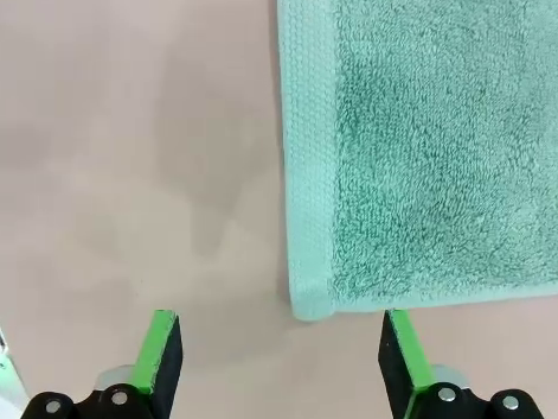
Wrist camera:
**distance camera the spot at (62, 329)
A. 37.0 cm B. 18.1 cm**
B

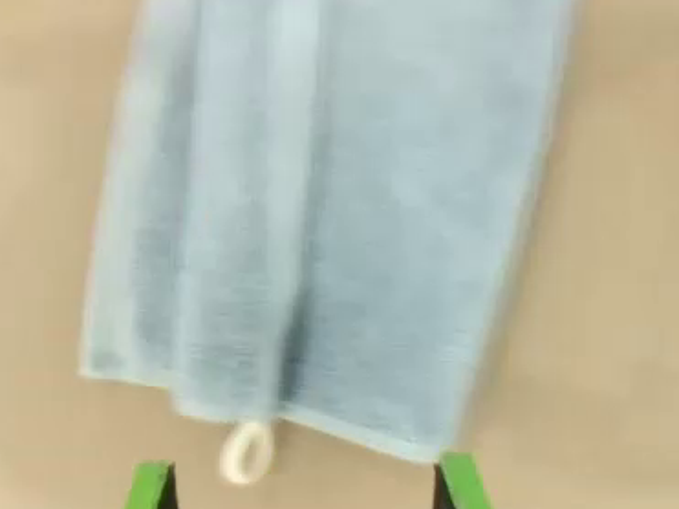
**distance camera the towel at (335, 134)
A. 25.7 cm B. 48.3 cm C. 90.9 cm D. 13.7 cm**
A

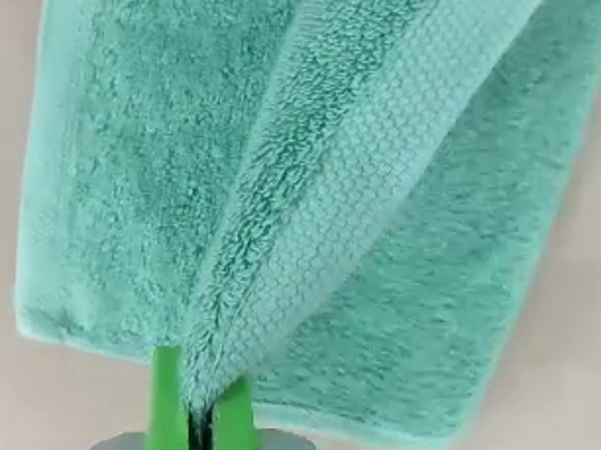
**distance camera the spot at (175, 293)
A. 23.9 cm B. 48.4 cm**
A

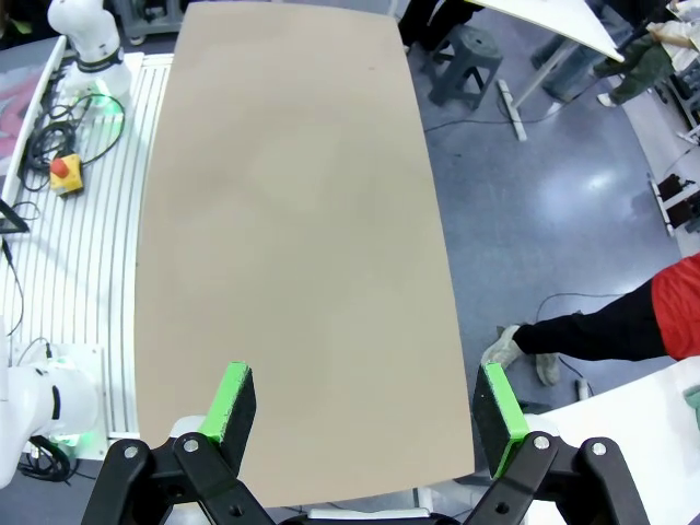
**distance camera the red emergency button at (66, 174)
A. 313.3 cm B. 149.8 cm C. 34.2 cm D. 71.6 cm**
D

